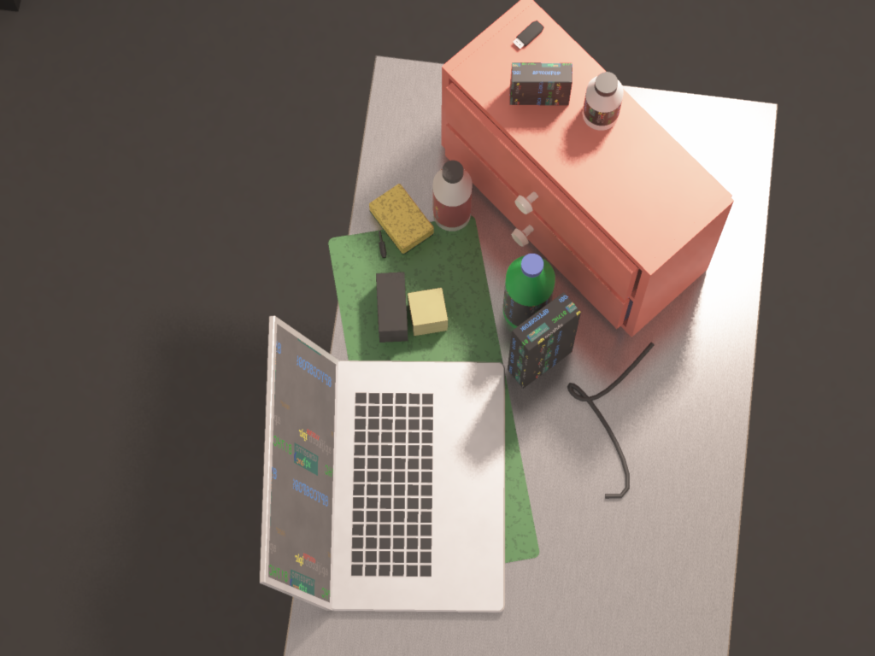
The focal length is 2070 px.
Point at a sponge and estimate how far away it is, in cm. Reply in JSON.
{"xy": [401, 219], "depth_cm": 300.8}
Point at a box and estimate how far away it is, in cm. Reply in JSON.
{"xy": [541, 83], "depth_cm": 272.6}
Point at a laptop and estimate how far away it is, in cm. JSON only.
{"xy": [383, 481], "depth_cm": 291.0}
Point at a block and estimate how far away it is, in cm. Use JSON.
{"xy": [427, 312], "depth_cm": 294.7}
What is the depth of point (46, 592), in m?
3.73
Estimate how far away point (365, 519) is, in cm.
289.5
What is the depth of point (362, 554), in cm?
287.9
